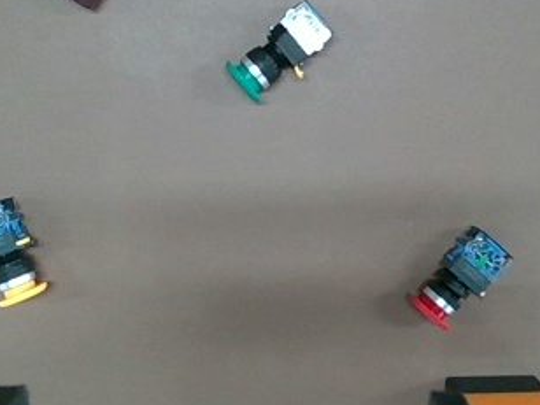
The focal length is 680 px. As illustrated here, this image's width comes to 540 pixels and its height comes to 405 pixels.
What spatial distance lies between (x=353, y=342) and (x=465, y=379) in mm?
97

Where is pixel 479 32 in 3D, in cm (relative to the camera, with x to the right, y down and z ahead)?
(16.1, -13.1, 51.2)

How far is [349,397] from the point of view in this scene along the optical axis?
0.563 metres

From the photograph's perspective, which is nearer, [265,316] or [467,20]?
[467,20]

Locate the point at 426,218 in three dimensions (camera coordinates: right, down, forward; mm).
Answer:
(124, 12, 537)

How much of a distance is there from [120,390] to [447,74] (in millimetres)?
364

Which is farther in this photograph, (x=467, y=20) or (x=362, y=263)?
(x=362, y=263)

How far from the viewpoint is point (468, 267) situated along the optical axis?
51.2cm

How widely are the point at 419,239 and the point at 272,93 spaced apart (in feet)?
0.537

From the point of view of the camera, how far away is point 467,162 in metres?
0.529

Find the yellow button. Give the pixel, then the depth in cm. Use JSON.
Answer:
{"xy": [4, 255], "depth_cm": 52.4}

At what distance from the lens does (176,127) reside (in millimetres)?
527

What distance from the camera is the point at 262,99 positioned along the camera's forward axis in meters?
0.522

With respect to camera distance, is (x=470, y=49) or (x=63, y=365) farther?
(x=63, y=365)

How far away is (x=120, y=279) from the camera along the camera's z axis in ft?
1.799

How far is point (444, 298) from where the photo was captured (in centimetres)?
52.2

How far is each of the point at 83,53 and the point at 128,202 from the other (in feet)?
0.396

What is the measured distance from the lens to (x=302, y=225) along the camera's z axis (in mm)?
539
